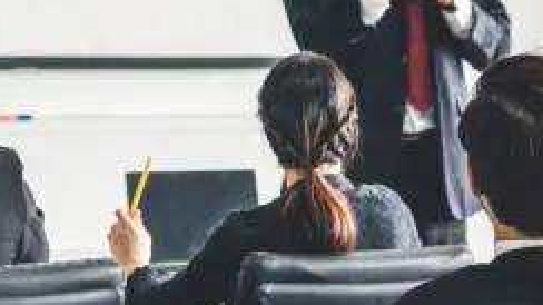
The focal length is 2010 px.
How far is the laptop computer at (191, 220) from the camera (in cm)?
419.5
